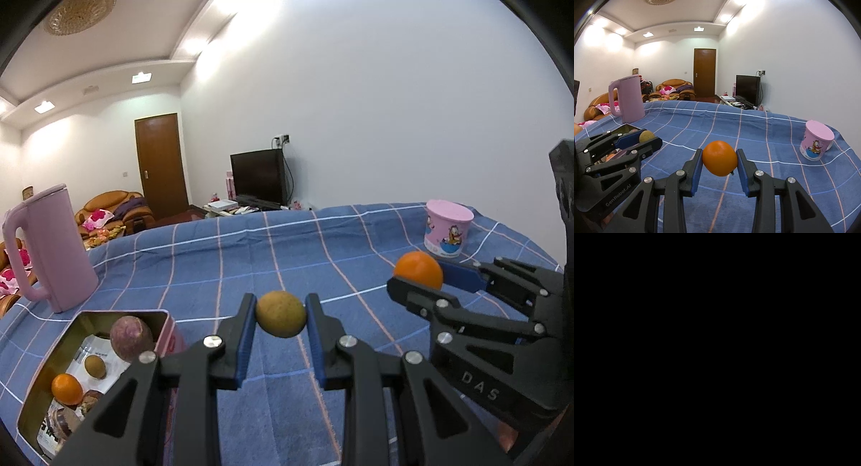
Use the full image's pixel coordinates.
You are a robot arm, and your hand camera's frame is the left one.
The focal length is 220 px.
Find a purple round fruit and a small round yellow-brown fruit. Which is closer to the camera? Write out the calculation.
Purple round fruit: at (130, 336), depth ≈ 16.0 cm
Small round yellow-brown fruit: at (281, 314), depth ≈ 10.4 cm
Comparison: 10.4 < 16.0
Closer to the camera: small round yellow-brown fruit
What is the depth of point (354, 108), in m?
1.048
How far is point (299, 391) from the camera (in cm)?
15.3
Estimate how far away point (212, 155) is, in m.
2.793
